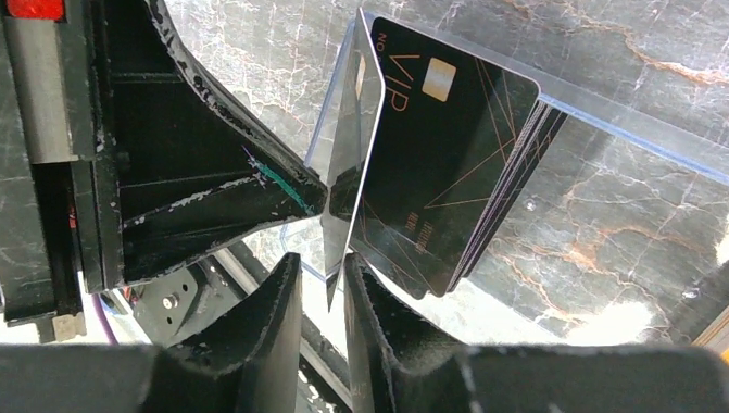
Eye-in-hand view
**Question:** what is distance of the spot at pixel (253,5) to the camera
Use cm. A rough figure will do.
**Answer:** 25 cm

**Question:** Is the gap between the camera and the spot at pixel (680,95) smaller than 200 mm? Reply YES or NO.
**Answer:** YES

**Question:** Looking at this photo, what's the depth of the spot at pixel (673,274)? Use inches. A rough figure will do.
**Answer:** 7 in

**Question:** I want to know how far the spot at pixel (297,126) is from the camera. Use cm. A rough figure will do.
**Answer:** 25 cm

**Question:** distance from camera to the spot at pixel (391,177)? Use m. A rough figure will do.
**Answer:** 0.16 m

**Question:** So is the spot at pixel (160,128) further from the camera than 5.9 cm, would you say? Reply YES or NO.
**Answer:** YES

